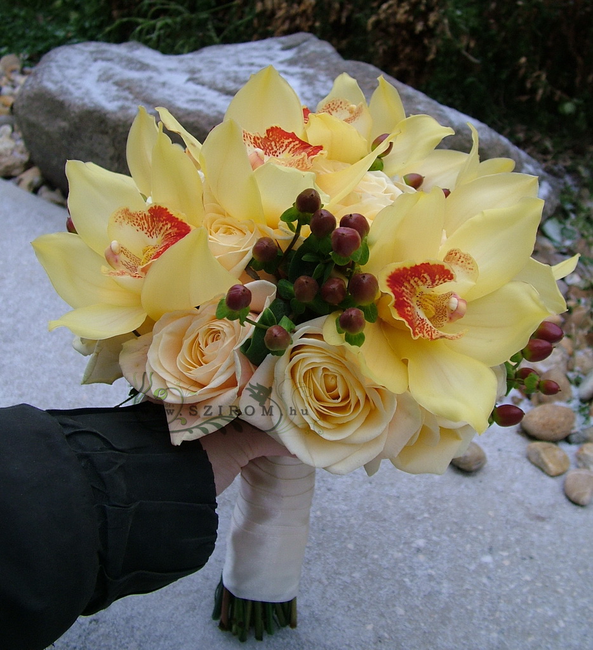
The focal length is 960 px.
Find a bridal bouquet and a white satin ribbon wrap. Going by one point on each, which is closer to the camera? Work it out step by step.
Bridal bouquet: pixel (306, 297), depth ≈ 43.7 cm
White satin ribbon wrap: pixel (269, 529), depth ≈ 56.4 cm
Depths: 43.7 < 56.4
Answer: bridal bouquet
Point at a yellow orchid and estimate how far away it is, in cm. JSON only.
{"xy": [453, 298], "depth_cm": 43.6}
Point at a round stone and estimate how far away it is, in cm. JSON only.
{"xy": [548, 422], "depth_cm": 82.9}
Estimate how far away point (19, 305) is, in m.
0.899
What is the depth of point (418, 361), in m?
0.446
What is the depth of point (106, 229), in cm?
47.8
